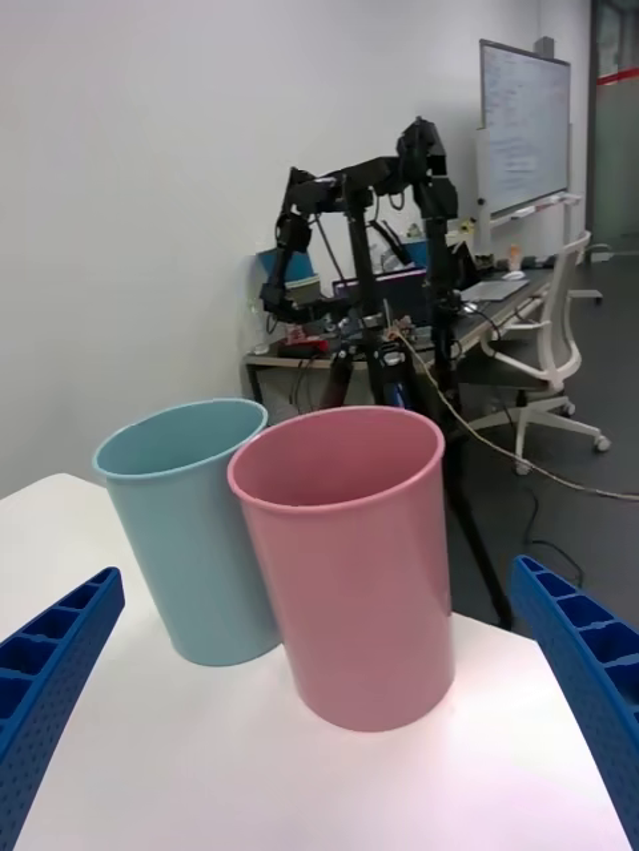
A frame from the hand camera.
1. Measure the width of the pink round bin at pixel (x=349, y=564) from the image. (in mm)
The pink round bin at pixel (x=349, y=564): about 141 mm.
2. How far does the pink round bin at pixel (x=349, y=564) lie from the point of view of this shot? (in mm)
345 mm or so.
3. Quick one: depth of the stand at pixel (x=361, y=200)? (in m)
0.867 m, roughly.
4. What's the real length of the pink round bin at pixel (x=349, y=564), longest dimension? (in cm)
Roughly 26.6 cm.
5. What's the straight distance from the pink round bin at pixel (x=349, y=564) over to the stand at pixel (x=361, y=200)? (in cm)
Estimated: 70.5 cm.
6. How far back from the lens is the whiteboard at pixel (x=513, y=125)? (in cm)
I'd say 323.2 cm.
